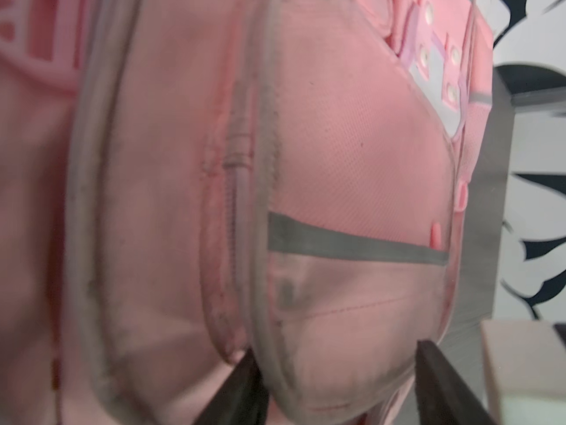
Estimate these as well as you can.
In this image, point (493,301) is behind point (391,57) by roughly 41.4 centimeters.
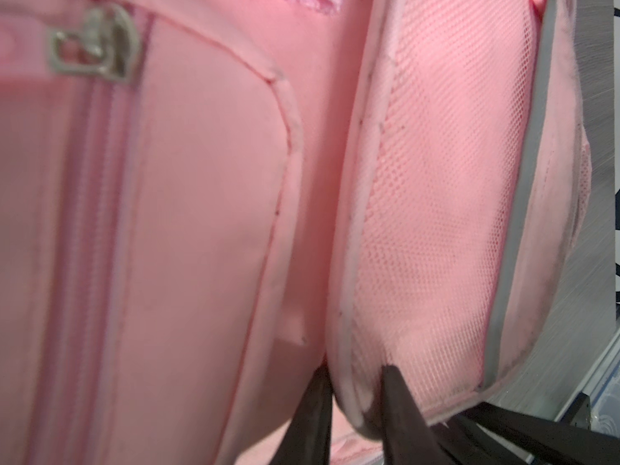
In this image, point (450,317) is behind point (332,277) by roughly 2.4 centimeters.
